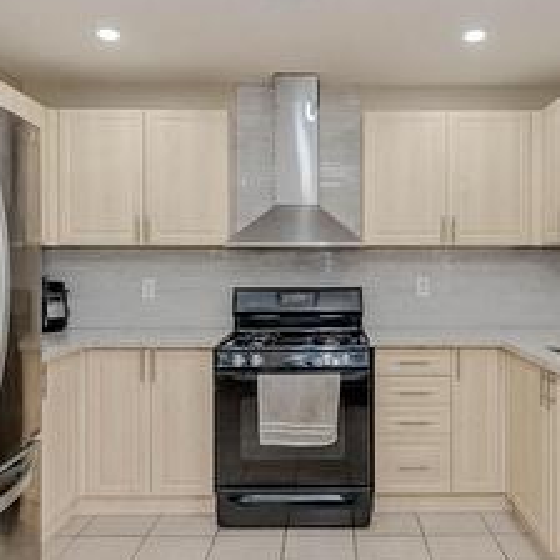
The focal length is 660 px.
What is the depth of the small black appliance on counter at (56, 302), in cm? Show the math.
Edge pixels: (56, 279), (56, 333)
Actual size ~ 31.2 cm
Size in the image = 333 - 279 = 54 px
Distance = focal length * actual size / size in the image = 660 * 31.2 / 54 = 381.3 cm
